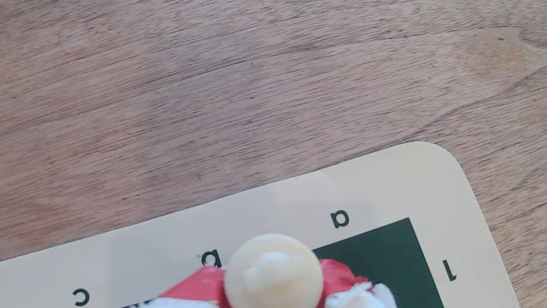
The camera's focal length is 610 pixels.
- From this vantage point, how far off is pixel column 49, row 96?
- 18.3 cm.
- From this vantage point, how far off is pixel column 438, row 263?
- 16.4 cm.
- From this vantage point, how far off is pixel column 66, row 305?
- 15.5 cm.
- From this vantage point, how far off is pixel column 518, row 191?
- 17.5 cm.
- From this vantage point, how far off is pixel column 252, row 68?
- 18.9 cm.
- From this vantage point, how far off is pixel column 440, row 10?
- 20.3 cm.
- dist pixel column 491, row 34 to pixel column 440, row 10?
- 2.1 cm.
